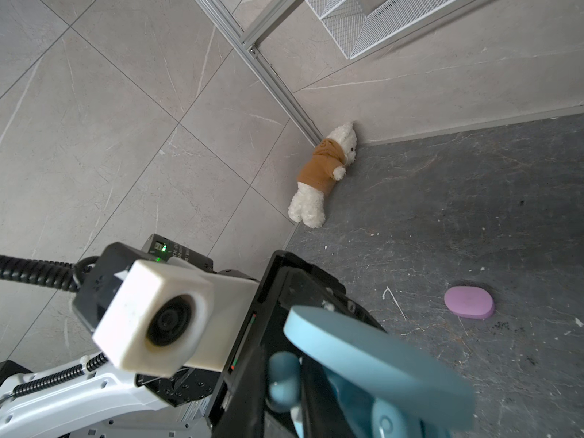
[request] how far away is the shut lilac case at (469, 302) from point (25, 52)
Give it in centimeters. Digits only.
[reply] 87.5
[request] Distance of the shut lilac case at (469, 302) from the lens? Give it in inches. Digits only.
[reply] 14.4
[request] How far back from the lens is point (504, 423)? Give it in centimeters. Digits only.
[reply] 30.2
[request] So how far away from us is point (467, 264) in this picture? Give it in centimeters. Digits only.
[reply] 41.4
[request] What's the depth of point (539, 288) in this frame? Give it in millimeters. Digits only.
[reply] 343
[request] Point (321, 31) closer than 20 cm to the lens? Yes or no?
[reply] no
